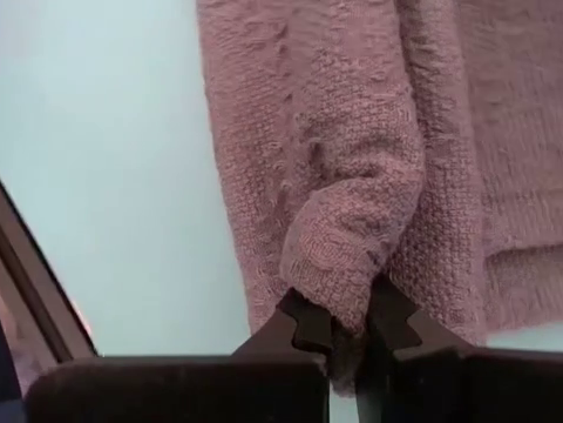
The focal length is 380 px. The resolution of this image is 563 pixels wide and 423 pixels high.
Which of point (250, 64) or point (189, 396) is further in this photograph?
point (250, 64)

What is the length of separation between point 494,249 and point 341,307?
0.260 ft

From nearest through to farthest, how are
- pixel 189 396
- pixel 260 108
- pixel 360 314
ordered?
1. pixel 189 396
2. pixel 360 314
3. pixel 260 108

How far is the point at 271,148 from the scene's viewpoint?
0.397 feet

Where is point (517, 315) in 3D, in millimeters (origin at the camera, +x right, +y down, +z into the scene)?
(83, 37, 128)

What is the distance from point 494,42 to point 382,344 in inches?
4.44

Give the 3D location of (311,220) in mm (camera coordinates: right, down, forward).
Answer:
(8, 2, 96)

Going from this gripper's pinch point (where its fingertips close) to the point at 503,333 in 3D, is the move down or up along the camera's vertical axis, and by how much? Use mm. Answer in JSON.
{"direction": "down", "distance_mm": 25}

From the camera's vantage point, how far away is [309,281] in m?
0.086

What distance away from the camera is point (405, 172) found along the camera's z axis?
0.097m

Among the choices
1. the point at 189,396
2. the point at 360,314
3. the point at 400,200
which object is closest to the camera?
the point at 189,396

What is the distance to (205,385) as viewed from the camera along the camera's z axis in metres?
0.033

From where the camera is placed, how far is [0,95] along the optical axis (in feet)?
0.489

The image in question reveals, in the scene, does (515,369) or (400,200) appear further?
(400,200)

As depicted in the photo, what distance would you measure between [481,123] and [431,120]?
0.027 m

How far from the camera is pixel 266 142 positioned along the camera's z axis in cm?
12.2

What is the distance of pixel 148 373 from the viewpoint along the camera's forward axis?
0.033 meters

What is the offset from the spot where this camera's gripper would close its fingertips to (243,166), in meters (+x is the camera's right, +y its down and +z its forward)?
(-0.027, -0.034, 0.016)

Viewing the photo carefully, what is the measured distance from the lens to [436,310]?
0.107 meters

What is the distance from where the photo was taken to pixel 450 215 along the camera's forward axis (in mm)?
110

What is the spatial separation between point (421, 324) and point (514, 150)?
91 millimetres

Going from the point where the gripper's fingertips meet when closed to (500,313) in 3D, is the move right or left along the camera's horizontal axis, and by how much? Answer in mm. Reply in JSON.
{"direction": "right", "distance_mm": 63}

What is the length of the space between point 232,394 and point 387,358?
3.6 centimetres

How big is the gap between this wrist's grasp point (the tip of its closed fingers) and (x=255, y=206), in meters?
0.035

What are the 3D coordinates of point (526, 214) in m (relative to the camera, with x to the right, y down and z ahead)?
(0.084, 0.001, 0.125)

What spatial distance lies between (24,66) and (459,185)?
16.4 centimetres
